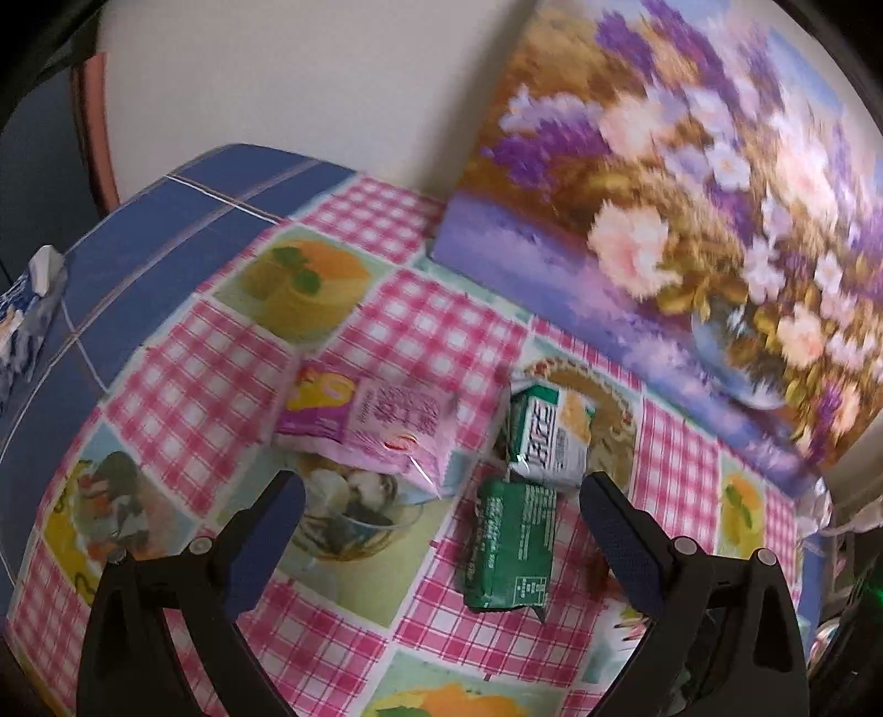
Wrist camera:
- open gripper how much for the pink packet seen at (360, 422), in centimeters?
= 4.9
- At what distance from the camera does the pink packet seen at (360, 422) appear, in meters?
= 0.168
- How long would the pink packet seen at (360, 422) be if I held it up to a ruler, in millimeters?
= 96
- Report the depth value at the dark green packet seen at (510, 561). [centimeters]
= 15.7
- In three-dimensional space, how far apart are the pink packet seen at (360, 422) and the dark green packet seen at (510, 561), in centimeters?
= 10.8
